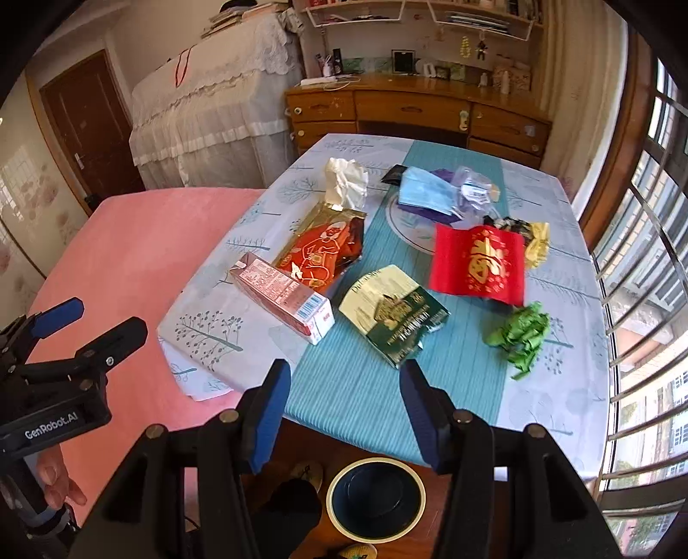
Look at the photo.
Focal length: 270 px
Estimate depth: the surface at [529, 278]. Report lengths in centimeters. Answer in JSON. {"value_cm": 30.9}
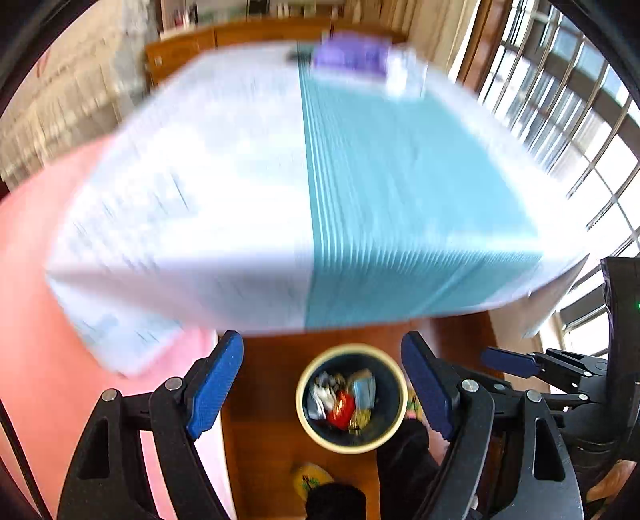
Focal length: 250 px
Estimate depth: the surface at [287, 353]. Report lengths in centimeters. Answer in JSON. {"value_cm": 72.1}
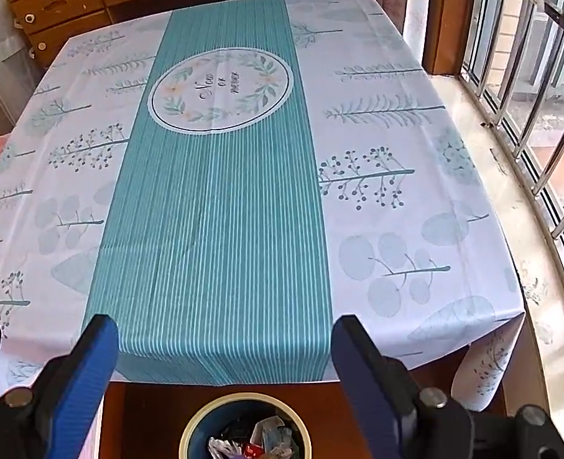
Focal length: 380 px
Estimate depth: the surface at [240, 280]. Report lengths in centimeters. Answer in JSON. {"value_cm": 33.1}
